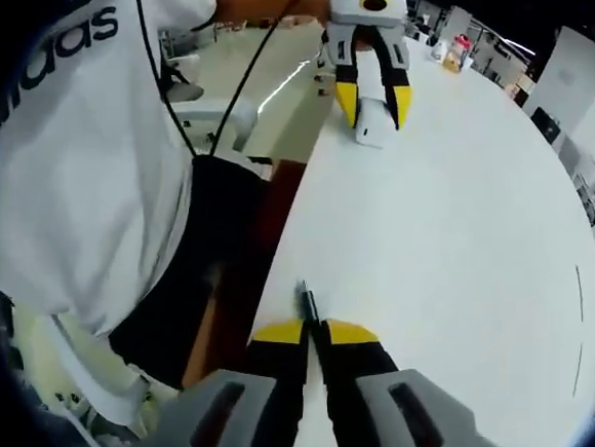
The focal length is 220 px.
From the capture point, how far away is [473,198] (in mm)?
186

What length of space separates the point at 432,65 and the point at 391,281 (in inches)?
33.27

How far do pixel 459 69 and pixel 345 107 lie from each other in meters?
0.88

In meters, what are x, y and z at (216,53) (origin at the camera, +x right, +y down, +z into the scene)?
(-1.332, -2.653, 2.461)

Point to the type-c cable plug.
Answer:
[307,300]

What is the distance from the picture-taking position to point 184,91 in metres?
0.95

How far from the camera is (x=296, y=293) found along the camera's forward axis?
5.21 inches

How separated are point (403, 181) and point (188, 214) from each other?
0.960ft

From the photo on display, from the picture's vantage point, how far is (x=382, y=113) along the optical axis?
0.18m

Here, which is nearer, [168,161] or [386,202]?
[386,202]

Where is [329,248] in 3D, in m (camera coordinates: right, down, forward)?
(0.023, 0.017, 0.150)

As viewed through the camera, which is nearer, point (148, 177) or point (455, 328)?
point (455, 328)

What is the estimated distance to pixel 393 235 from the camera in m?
0.16

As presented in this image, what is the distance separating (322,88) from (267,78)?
59.9 cm

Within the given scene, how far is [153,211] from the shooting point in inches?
9.33

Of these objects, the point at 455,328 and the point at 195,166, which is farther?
the point at 195,166

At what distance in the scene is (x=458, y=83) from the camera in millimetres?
455

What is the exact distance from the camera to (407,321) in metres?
0.12
